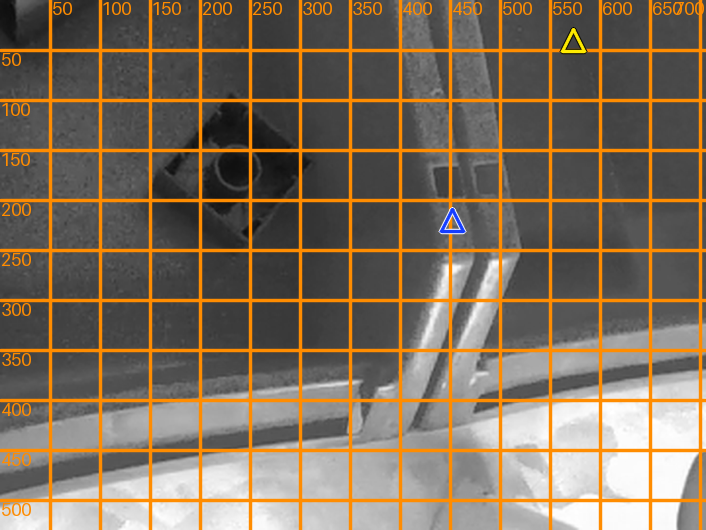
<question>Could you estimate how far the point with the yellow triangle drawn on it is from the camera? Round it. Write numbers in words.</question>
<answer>eleven inches</answer>
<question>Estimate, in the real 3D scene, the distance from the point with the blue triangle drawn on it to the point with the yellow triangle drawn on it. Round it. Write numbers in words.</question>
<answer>six inches</answer>
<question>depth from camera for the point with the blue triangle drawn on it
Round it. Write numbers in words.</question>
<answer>seven inches</answer>
